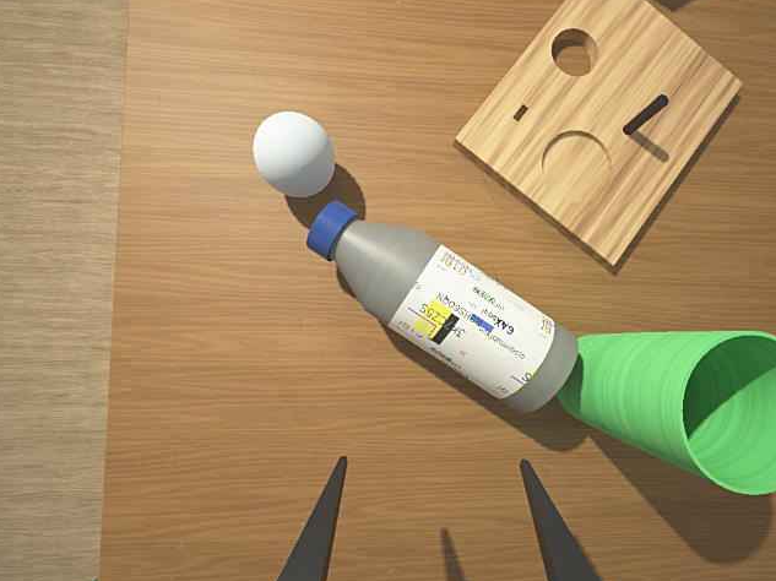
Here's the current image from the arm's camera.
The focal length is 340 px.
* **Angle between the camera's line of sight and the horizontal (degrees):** 83 degrees
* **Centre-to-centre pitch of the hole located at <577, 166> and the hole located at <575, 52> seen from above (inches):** 3.0 inches
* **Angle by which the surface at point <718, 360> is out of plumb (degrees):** 0 degrees
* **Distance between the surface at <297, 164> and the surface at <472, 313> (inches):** 4.6 inches
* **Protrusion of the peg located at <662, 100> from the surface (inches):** 1.1 inches
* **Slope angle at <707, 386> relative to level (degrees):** 89 degrees
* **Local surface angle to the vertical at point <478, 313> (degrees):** 86 degrees
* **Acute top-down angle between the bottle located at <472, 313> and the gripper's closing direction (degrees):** 32 degrees
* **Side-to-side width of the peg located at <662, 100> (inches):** 0.3 inches
